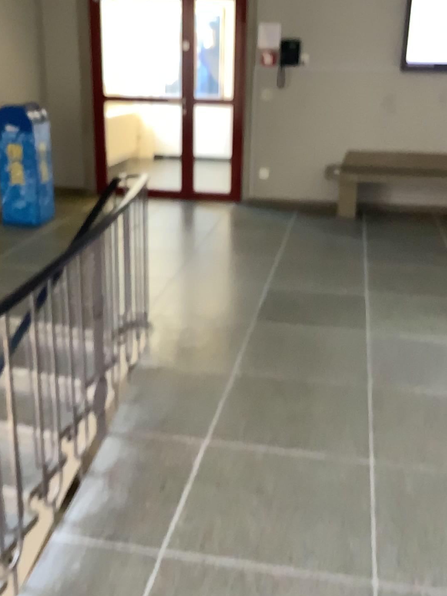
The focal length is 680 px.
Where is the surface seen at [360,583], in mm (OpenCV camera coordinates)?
(427, 889, 2159)

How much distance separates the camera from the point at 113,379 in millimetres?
3585

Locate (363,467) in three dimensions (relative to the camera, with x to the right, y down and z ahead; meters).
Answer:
(0.56, 0.68, 2.75)

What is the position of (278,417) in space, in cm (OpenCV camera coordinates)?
(25, 54, 311)

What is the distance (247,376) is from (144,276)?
2.78 feet

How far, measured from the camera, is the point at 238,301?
4.46 meters

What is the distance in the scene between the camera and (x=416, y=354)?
12.3 feet

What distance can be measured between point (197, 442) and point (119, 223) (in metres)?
1.30

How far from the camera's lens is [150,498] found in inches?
99.9

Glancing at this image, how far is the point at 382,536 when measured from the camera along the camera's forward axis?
2366mm

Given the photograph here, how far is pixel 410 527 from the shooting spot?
2.42 m

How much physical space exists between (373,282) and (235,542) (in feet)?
9.21

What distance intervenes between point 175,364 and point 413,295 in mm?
1828

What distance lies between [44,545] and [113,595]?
0.34 meters

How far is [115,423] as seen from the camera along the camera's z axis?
9.94 feet

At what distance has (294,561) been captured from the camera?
225 cm

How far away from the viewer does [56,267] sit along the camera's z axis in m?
2.36
